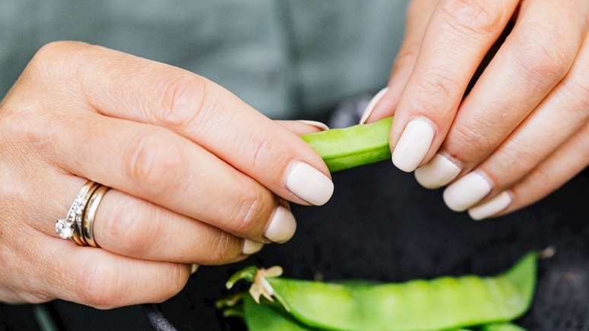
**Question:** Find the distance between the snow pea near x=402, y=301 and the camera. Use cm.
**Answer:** 23.3 cm

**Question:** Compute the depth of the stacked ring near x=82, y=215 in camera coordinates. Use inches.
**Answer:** 7.5 in

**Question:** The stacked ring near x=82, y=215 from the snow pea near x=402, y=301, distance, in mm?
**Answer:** 96 mm

